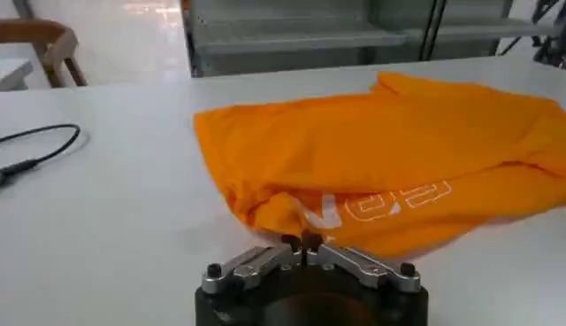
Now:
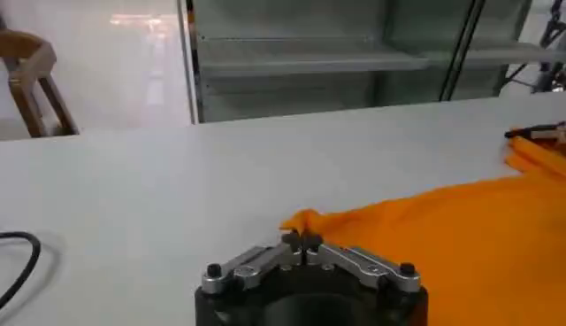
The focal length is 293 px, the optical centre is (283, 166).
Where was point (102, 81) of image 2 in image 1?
[116, 63]
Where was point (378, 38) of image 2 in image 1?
[365, 17]
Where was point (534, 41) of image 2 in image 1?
[525, 16]
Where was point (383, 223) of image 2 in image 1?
[280, 123]
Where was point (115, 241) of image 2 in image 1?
[120, 134]
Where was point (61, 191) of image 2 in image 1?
[88, 113]
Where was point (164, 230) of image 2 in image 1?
[150, 130]
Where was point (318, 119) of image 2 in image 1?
[273, 75]
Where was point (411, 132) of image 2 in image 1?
[340, 83]
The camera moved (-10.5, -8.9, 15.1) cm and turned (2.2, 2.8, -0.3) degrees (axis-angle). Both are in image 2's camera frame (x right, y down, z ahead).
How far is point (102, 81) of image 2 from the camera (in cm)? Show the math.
Match in image 1: (116, 63)
Lens distortion: small
Corrected for the turn = (116, 63) rotated by (-2.2, -2.8, 0.3) degrees = (99, 72)
Disparity in y = 72 - 81 = -9 px, too small to triangulate
Depth ~ 134.4 cm
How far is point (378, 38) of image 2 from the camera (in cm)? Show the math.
Match in image 1: (365, 17)
Lens distortion: small
Corrected for the turn = (365, 17) rotated by (-2.2, -2.8, 0.3) degrees = (349, 33)
Disparity in x = 349 - 378 = -29 px
Pixels from centre = 349 - 283 = 66 px
Depth = (focal length * move right - pixels from centre * move ahead) / disparity = (293 * (-10.5) - 66 * 15.1) / (-29) = (-3076.5 - 996.6) / (-29) = -4073.1 / (-29) = 140.5 cm
